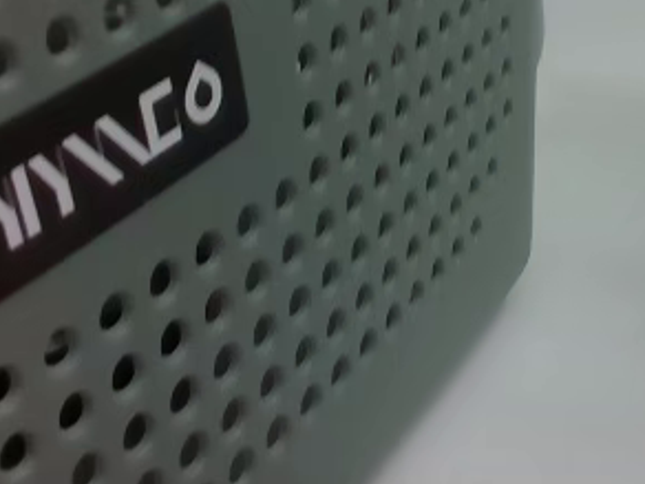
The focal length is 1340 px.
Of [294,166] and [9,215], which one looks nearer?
[9,215]

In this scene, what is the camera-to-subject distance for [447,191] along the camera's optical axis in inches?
10.93

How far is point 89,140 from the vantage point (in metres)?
0.182

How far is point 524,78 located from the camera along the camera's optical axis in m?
0.308

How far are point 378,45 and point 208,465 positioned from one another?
7.9 centimetres

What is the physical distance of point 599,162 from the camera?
413mm

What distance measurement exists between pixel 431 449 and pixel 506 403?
2.3 cm

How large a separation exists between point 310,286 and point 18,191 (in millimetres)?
72

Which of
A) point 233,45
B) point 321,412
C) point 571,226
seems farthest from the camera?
point 571,226

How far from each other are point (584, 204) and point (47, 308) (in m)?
0.234

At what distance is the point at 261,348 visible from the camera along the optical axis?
8.90 inches

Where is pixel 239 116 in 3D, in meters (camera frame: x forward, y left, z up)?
(0.209, 0.013, 0.019)

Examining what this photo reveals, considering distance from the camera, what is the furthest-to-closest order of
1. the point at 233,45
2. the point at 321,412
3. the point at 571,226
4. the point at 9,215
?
the point at 571,226 > the point at 321,412 > the point at 233,45 > the point at 9,215

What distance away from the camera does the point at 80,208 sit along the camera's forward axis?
0.184 meters

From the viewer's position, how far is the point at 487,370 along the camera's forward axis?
31.6cm

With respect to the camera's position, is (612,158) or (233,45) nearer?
(233,45)

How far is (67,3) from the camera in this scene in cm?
17.4

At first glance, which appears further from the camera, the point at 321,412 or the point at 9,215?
the point at 321,412

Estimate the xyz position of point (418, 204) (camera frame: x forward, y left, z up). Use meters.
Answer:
(0.267, -0.019, 0.007)

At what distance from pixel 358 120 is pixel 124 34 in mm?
65

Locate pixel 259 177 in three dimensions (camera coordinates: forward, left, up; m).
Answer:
(0.216, 0.010, 0.010)

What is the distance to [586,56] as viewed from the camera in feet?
1.629
